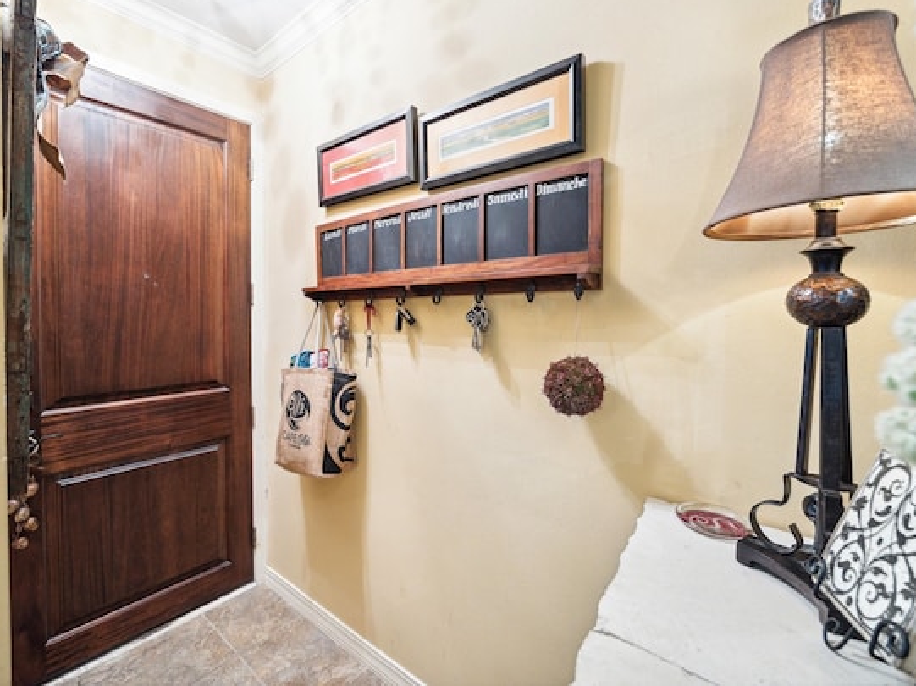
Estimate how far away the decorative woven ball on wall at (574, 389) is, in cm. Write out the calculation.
Opposite edges: (542, 386), (606, 386)
Physical span ≈ 14.4 cm
Span in the image = 606 − 542 = 64 px
Focal length ≈ 430 px
Distance from the camera = focal length × physical span / span in the image = 430 × 14.4 / 64 = 96.8 cm
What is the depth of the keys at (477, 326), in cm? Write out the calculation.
Opposite edges: (480, 293), (479, 351)
Physical span ≈ 16.3 cm
Span in the image = √((480 − 479)² + (351 − 293)²) = 58 px
Distance from the camera = focal length × physical span / span in the image = 430 × 16.3 / 58 = 120.8 cm
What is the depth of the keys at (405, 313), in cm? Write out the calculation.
Opposite edges: (400, 297), (399, 331)
Physical span ≈ 11.2 cm
Span in the image = √((400 − 399)² + (331 − 297)²) = 34 px
Distance from the camera = focal length × physical span / span in the image = 430 × 11.2 / 34 = 141.6 cm
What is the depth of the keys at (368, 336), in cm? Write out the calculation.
Opposite edges: (369, 299), (369, 366)
Physical span ≈ 24.0 cm
Span in the image = 366 − 299 = 67 px
Distance from the camera = focal length × physical span / span in the image = 430 × 24.0 / 67 = 154.0 cm
